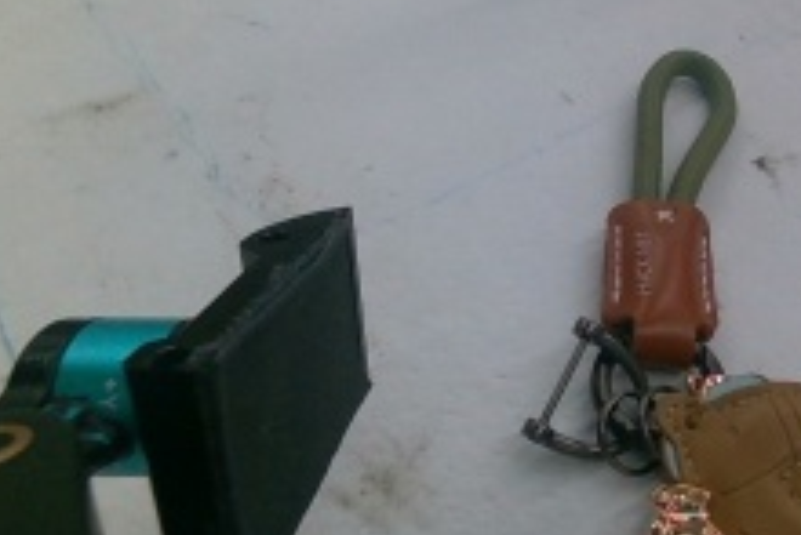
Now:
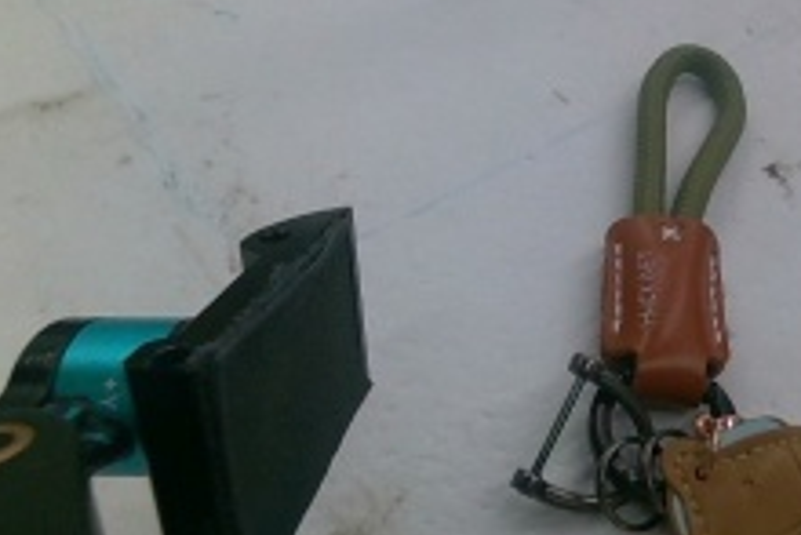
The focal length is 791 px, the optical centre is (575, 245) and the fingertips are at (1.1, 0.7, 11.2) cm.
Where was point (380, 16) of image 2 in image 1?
[400, 26]
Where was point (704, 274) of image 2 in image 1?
[696, 252]
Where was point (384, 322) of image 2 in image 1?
[405, 296]
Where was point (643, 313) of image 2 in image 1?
[640, 284]
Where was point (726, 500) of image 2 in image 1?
[713, 445]
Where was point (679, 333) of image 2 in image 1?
[672, 303]
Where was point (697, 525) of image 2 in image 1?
[687, 467]
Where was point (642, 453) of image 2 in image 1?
[639, 406]
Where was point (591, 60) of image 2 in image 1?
[594, 64]
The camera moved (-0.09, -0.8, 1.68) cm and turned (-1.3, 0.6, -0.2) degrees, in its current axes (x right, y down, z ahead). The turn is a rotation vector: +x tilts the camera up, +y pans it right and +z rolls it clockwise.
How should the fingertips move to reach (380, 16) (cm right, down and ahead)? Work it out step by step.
Same point in image 1: (400, 26)
Lens distortion: small
With the camera's turn undone = (400, 26) rotated by (1.3, -0.6, 0.2) degrees = (391, 5)
Disparity in x = 391 - 380 = 11 px
Pixels from centre = 391 - 575 = -184 px
Depth = (focal length · move right - pixels from centre · move ahead) / disparity = (791 · (-0.09) - (-184) · 1.68) / 11 = (-71.19 - (-309.12)) / 11 = 237.93 / 11 = 21.6 cm
Right of the camera = (x - centre x) · depth / focal length = (380 - 575) · 21.6 / 791 = -5.3 cm
Down from the camera = (y - centre y) · depth / focal length = (16 - 245) · 21.6 / 791 = -6.3 cm
Offset = (right, down, depth) - fingertips = (-5.3, -6.3, 21.6) - (1.1, 0.7, 11.2) = (-6.4, -7.0, 10.4) cm
Is that point where the fingertips would close? no
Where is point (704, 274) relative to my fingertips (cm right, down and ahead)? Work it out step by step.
Same point in image 1: (696, 252)
Lens distortion: small
With the camera's turn undone = (696, 252) rotated by (1.3, -0.6, 0.2) degrees = (688, 234)
Disparity in y = 234 - 274 = -40 px
Pixels from centre = 234 - 245 = -11 px
Depth = (focal length · move down - pixels from centre · move ahead) / disparity = (791 · (-0.8) - (-11) · 1.68) / (-40) = (-632.8 - (-18.48)) / (-40) = -614.32 / (-40) = 15.4 cm
Right of the camera = (x - centre x) · depth / focal length = (704 - 575) · 15.4 / 791 = 2.5 cm
Down from the camera = (y - centre y) · depth / focal length = (274 - 245) · 15.4 / 791 = 0.6 cm
Offset = (right, down, depth) - fingertips = (2.5, 0.6, 15.4) - (1.1, 0.7, 11.2) = (1.4, -0.1, 4.2) cm
Is that point where the fingertips would close? no
